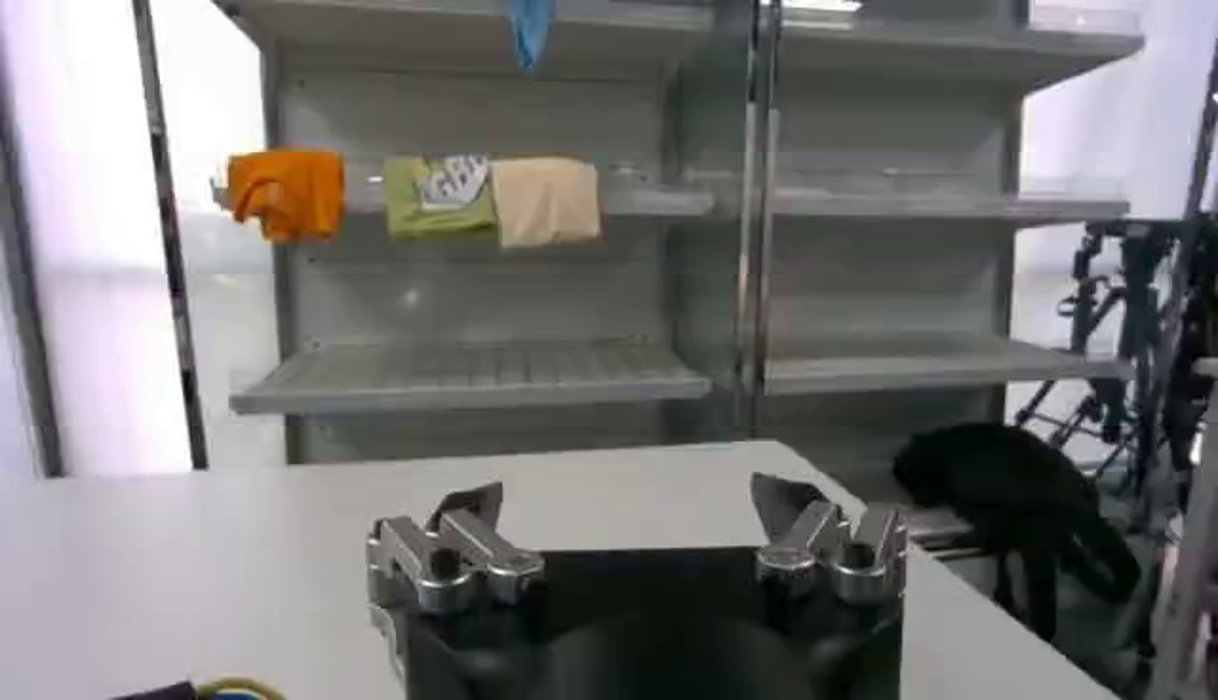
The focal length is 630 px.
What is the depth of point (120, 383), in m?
1.658
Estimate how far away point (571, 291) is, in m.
1.565
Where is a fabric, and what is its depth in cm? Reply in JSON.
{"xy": [286, 183], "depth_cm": 106.6}
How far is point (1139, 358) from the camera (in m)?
1.574
